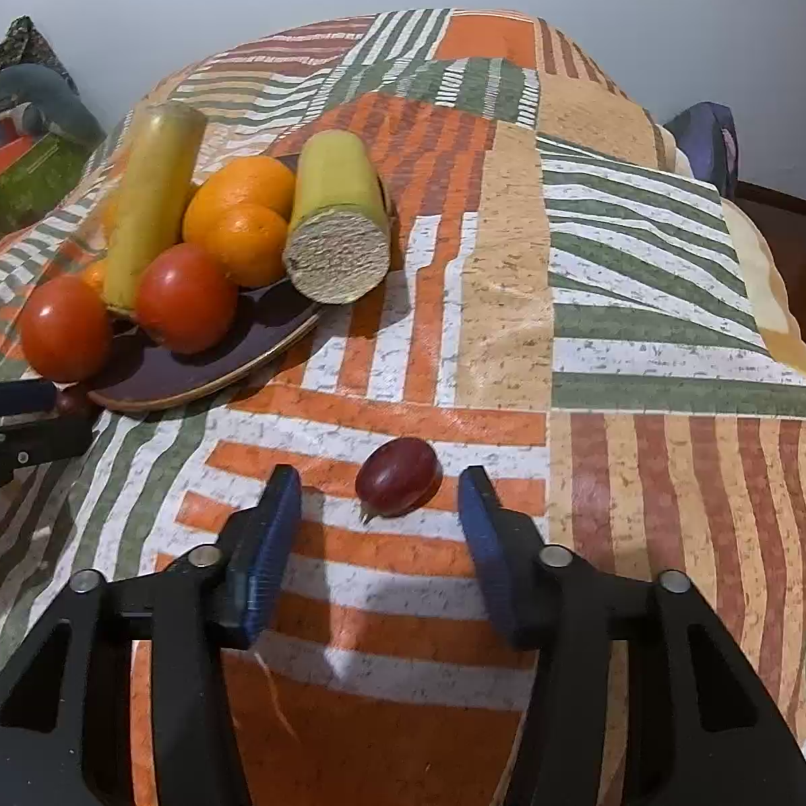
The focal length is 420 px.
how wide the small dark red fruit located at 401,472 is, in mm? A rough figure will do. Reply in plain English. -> 26 mm, roughly.
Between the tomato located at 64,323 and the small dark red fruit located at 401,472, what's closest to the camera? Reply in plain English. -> That's the small dark red fruit.
